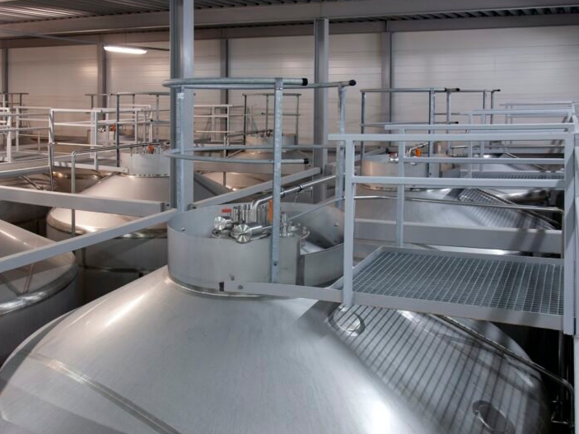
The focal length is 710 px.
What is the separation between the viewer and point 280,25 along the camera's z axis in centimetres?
1437

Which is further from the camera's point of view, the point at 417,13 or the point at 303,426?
the point at 417,13

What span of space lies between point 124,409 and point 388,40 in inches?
482

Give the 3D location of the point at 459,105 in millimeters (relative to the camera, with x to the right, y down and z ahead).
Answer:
(3246, -2147, 13772)

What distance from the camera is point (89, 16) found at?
469 inches

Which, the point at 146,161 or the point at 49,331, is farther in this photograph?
the point at 146,161

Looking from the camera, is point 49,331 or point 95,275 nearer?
point 49,331

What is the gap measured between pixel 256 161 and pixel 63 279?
2.25m

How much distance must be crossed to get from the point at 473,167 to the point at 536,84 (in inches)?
222

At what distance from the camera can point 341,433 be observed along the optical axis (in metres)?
2.36

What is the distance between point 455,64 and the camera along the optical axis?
13.6m

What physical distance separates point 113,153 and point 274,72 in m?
4.72

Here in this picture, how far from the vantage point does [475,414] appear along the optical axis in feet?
8.74

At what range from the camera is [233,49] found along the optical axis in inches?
603

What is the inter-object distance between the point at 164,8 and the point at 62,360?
29.5 ft

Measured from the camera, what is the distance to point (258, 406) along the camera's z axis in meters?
2.45

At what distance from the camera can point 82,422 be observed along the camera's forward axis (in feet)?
8.16

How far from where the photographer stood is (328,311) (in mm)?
3043

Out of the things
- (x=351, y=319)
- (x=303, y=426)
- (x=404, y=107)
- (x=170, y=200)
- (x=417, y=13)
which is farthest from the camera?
(x=404, y=107)

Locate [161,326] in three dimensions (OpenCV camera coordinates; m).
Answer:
(-0.54, 0.46, 2.92)

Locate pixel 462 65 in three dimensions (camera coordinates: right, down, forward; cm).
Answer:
(326, -287, 1360)

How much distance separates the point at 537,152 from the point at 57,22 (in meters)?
8.21

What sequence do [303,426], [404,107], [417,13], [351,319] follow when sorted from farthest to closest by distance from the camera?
[404,107] > [417,13] > [351,319] > [303,426]
